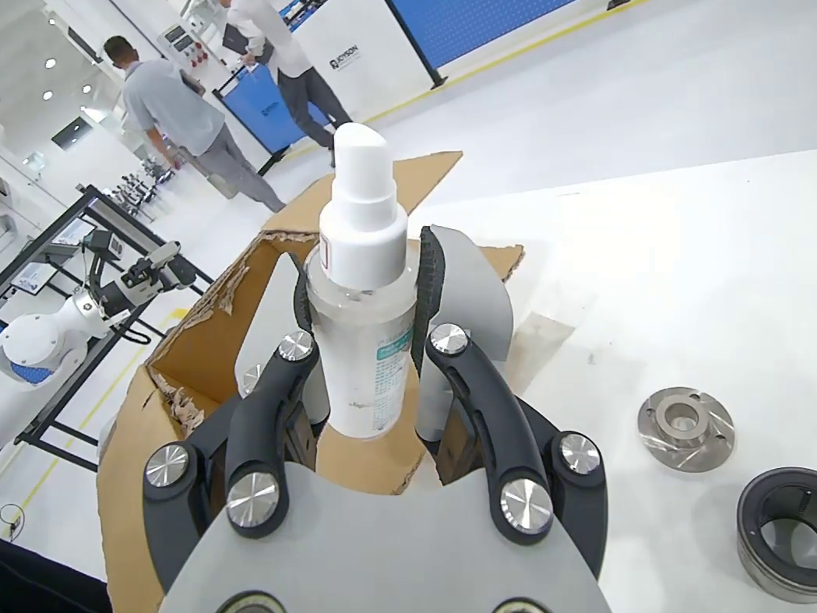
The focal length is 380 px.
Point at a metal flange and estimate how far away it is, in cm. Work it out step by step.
Position in the image: (685, 428)
Opposite edges: (638, 429), (734, 429)
Span in pixels = 734 − 638 = 96 px
True span ≈ 5.9 cm
Depth = focal length × true span ÷ span in pixels = 380 × 5.9 ÷ 96 = 23.4 cm
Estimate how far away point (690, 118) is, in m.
1.290
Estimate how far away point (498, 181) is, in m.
1.765
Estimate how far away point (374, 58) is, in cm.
340.5
